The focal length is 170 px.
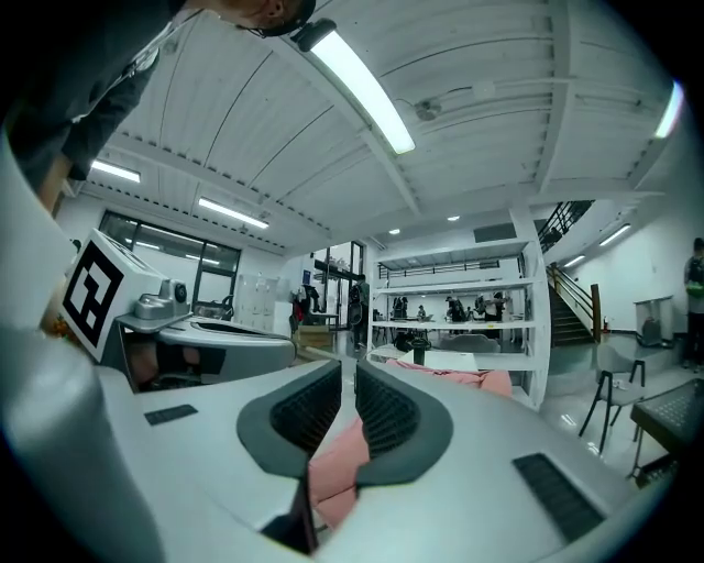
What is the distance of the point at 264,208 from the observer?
244.3cm

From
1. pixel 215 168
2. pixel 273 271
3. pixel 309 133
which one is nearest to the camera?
pixel 309 133

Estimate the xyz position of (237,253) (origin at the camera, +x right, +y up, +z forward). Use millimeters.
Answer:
(-3109, 678, 3984)

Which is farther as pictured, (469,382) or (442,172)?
(442,172)

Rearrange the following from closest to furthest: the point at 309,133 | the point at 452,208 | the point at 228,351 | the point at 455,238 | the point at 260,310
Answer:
the point at 228,351 → the point at 309,133 → the point at 452,208 → the point at 260,310 → the point at 455,238

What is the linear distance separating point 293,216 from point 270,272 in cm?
227.7

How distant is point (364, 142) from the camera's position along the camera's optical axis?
1532 millimetres

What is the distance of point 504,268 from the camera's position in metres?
4.836

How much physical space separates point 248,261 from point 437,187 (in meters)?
4.561

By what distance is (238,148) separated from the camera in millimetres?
1477

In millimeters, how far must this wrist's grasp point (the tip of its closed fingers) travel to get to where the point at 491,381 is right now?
889

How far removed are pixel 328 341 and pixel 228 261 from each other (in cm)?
335.2

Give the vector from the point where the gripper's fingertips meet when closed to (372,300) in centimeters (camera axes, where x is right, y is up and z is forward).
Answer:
(28.5, -24.4, 206.6)

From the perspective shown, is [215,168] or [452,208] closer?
[215,168]

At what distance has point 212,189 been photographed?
6.886 ft

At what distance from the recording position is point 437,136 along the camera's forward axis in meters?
1.329

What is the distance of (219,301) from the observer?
139.24 inches

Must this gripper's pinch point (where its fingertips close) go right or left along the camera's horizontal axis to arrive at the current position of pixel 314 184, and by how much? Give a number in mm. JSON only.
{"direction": "left", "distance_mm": 540}

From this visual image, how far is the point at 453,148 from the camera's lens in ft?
4.702

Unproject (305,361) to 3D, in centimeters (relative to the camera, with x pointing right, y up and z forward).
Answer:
(-89.1, -160.7, 296.2)

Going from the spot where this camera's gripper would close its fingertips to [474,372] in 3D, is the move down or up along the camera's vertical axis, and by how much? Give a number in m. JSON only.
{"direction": "down", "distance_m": 0.410}

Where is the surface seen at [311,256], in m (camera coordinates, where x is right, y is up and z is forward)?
(-1.407, 0.772, 5.806)

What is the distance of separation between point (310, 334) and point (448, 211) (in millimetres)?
3771

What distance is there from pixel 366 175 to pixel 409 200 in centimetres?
72.4

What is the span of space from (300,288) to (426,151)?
459.5 centimetres

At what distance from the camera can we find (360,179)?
2144 millimetres
